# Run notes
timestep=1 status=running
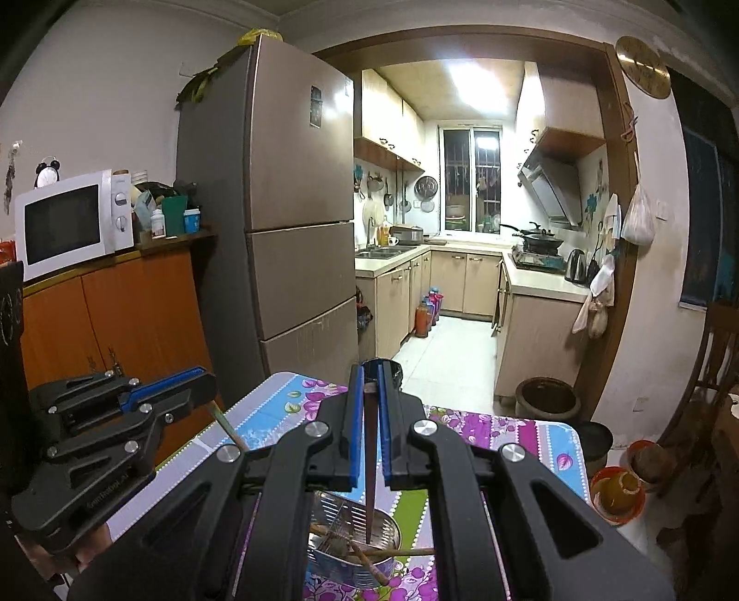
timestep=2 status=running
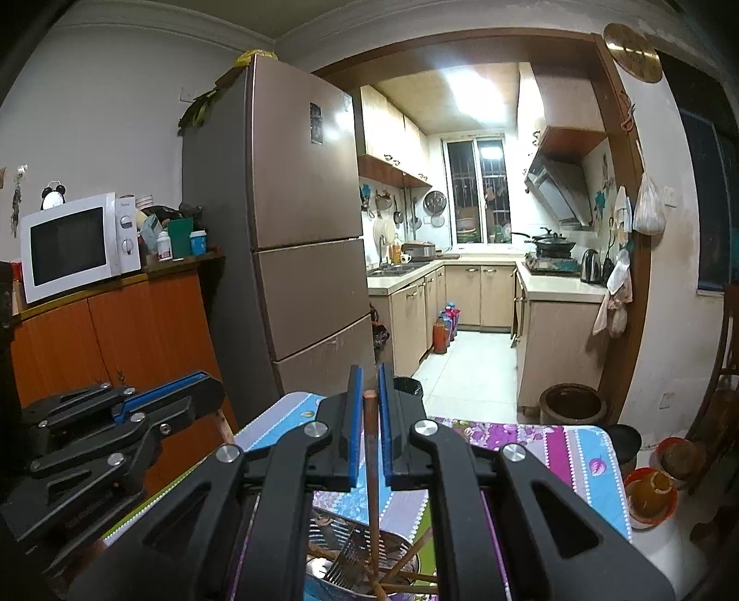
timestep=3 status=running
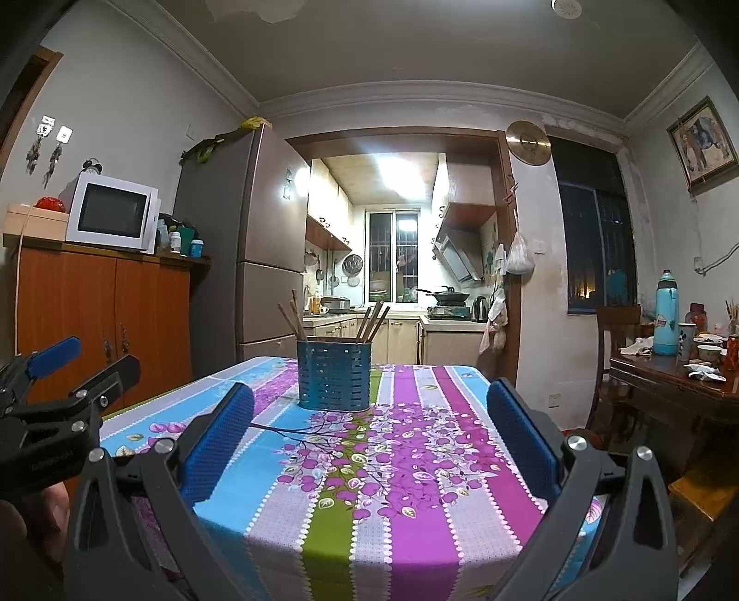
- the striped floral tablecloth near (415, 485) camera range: 1.0 ft
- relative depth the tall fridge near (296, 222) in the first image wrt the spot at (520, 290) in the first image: -1.5 ft
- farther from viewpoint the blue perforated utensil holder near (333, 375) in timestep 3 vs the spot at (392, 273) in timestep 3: The spot at (392, 273) in timestep 3
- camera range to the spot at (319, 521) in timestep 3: 0.7 ft
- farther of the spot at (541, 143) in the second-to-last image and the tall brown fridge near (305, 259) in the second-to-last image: The spot at (541, 143) in the second-to-last image
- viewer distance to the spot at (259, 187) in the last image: 3.8 ft
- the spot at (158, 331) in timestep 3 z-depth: 2.9 ft
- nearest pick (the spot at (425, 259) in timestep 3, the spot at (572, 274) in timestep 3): The spot at (572, 274) in timestep 3
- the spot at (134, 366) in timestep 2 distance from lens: 2.0 ft
